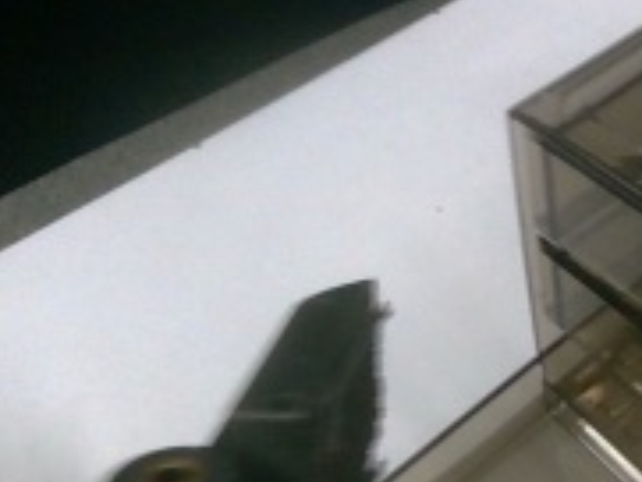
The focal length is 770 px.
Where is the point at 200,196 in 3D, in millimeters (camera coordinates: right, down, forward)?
(-45, -17, 318)

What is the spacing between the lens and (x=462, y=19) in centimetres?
35.0

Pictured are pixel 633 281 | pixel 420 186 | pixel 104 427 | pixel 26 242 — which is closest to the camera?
pixel 633 281

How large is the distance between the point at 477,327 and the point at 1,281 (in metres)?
0.185

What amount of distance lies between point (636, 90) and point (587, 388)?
77 mm

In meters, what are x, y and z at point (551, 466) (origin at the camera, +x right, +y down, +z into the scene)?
(0.062, 0.061, 0.197)

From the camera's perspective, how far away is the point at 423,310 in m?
0.249

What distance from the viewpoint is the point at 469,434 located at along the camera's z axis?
7.52 inches

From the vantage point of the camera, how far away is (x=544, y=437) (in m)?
0.202

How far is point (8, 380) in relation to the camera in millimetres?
281

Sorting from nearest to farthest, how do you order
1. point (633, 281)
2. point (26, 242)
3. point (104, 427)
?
1. point (633, 281)
2. point (104, 427)
3. point (26, 242)

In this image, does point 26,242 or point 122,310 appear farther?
point 26,242

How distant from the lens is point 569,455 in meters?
0.197

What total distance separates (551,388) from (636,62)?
0.090 meters

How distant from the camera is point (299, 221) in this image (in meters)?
0.293

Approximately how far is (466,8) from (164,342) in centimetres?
20.1

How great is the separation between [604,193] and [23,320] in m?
0.231

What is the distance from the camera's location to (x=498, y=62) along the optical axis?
32.3cm

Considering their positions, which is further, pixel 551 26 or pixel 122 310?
pixel 551 26

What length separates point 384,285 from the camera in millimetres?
260

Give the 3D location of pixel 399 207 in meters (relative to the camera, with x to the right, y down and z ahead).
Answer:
(0.029, -0.012, 0.283)

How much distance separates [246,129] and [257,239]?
6.5 centimetres
